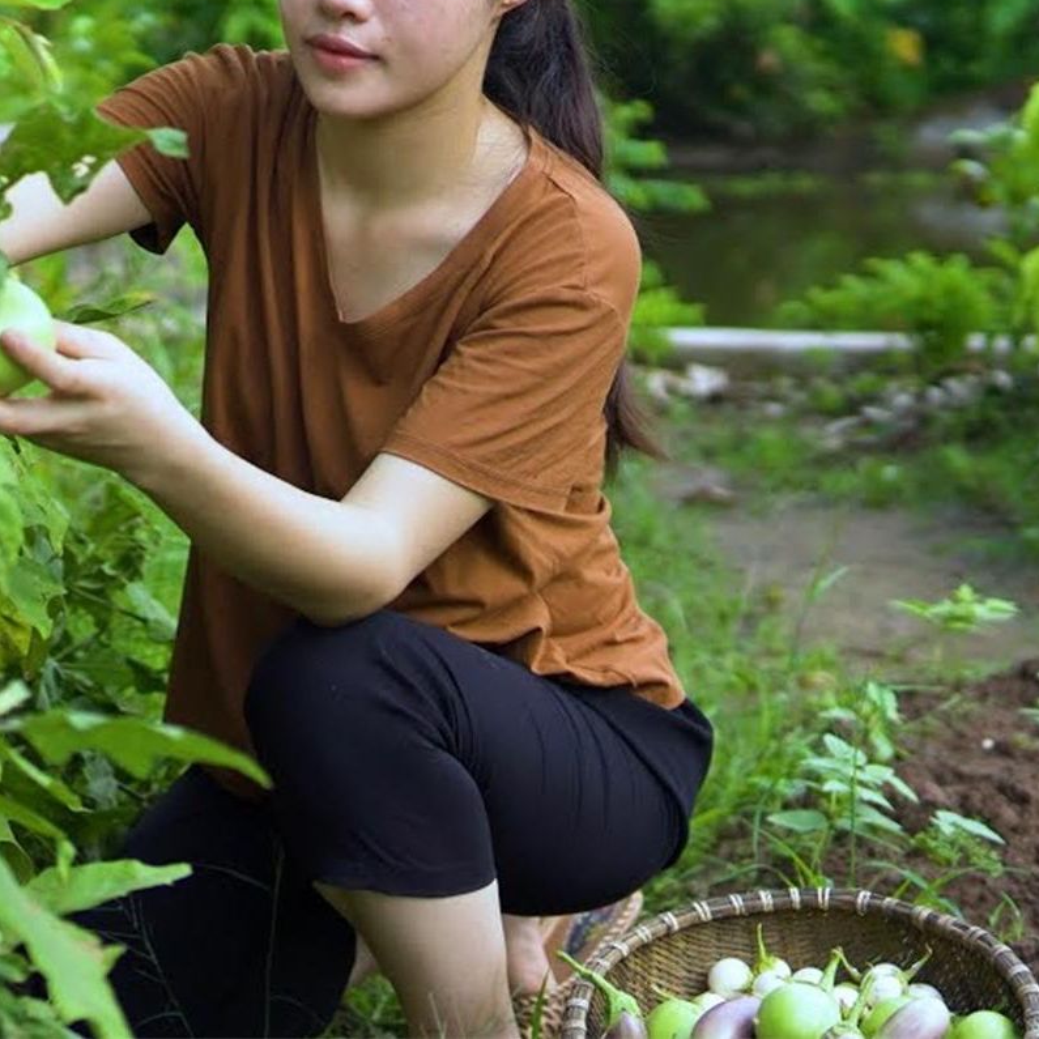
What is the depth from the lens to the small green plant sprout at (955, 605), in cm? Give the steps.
Edges: (893, 605), (1019, 611)
Actual span across the view: about 13.3 cm
Span in the image = sqrt((1019 - 893)^2 + (611 - 605)^2) = 126 px
Focal length: about 2730 px
Depth = focal length * actual span / span in the image = 2730 * 13.3 / 126 = 288.2 cm
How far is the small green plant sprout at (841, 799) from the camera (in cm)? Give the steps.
Edges: (888, 763), (803, 878)
Actual span across the view: about 14.4 cm
Span in the image = sqrt((888 - 803)^2 + (878 - 763)^2) = 143 px
Depth = focal length * actual span / span in the image = 2730 * 14.4 / 143 = 274.9 cm
